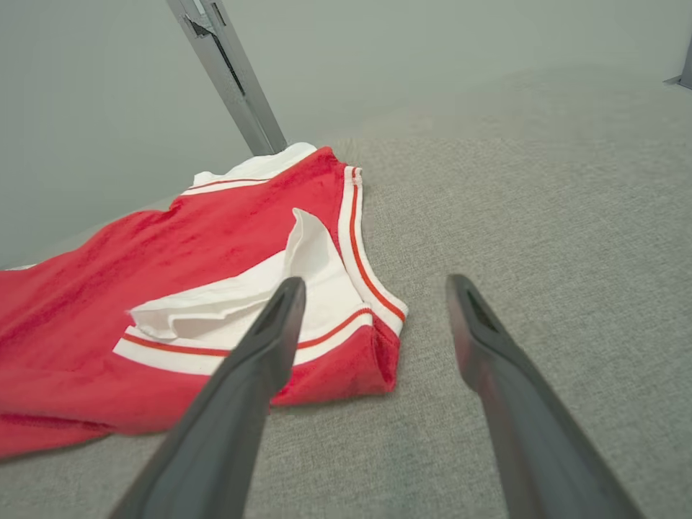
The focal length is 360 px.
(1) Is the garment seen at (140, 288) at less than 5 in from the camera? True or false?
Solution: False.
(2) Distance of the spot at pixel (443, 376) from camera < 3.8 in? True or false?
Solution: False.
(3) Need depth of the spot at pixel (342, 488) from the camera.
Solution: Close to 5.7 in.
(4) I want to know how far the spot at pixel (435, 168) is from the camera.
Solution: 10.9 in or so.
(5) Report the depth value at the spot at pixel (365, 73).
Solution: 25.8 in from the camera.
